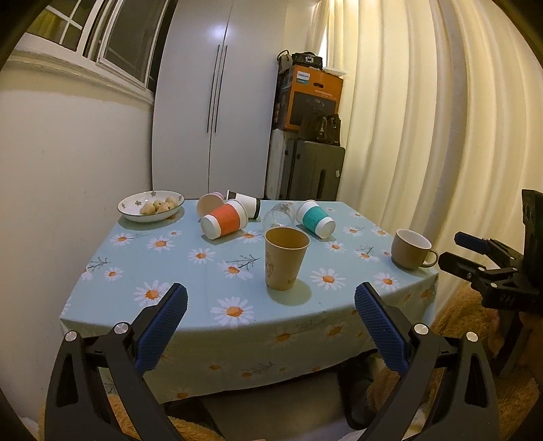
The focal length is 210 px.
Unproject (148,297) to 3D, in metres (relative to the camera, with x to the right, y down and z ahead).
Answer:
(-0.193, 0.109, 0.270)

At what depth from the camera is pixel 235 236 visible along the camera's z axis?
1.585ft

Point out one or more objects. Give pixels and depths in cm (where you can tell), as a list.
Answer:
- teal-sleeved cup (316, 218): 51.5 cm
- brown paper cup (285, 258): 30.1 cm
- black-and-white cup (248, 204)
- orange-sleeved cup (224, 222): 44.5 cm
- daisy tablecloth (190, 271): 34.6 cm
- clear glass (279, 215)

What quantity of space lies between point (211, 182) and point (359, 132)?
1267mm

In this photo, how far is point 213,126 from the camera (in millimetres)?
1537

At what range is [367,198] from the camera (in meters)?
1.316

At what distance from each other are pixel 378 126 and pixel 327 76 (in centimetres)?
61.7

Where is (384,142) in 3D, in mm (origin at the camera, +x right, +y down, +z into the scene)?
(698, -532, 1113)

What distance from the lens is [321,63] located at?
49.45 inches

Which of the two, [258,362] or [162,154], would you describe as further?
[162,154]

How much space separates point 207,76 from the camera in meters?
1.319

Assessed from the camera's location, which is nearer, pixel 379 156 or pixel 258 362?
pixel 258 362

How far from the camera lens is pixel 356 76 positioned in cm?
116.2

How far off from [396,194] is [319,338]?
1040mm

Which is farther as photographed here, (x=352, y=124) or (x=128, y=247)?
(x=352, y=124)

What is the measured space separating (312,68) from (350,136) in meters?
0.629

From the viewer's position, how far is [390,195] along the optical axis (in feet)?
3.592

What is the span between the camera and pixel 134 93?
87.8 cm
